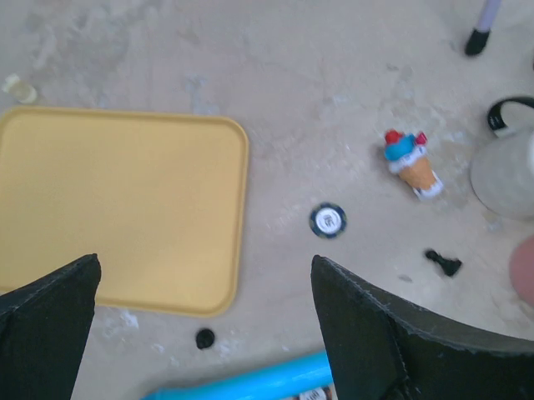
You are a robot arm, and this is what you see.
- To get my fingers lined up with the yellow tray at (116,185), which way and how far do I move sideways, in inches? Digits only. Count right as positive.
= -4.6
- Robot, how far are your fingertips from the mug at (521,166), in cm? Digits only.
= 32.0
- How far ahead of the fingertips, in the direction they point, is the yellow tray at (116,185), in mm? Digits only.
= 211
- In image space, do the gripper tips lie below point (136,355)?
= no
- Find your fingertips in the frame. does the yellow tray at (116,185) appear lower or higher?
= higher
